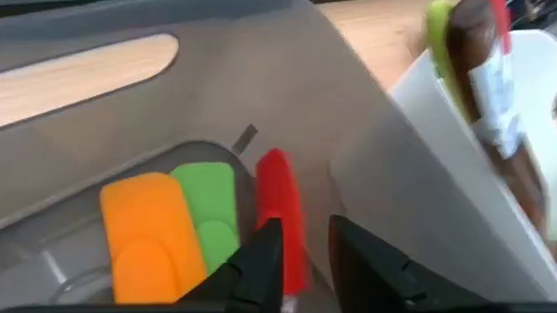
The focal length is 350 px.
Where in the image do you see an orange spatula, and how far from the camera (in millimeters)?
[144,234], 118 millimeters

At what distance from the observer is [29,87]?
13.6cm

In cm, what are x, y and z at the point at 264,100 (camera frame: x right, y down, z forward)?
(-0.6, -2.4, 15.0)

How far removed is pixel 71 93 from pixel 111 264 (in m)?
0.075

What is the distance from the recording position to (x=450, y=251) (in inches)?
5.31

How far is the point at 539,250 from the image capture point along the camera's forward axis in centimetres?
11.0

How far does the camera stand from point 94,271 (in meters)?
0.122

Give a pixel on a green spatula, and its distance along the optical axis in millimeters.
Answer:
(210,213), 131 millimeters

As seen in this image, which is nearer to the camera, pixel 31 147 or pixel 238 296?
pixel 238 296

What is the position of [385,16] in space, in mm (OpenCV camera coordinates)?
(87, -114, 286)

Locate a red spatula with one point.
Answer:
(278, 196)

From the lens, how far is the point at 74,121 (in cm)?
13.9

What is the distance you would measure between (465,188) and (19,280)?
15.7 centimetres

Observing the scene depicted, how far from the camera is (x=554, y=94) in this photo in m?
0.204

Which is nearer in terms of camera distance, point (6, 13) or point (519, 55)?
point (6, 13)

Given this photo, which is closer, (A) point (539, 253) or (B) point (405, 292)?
(B) point (405, 292)

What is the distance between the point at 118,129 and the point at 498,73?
0.136m

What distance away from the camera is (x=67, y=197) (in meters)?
0.128

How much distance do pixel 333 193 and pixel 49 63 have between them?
138mm

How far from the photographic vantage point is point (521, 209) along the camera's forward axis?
0.372ft
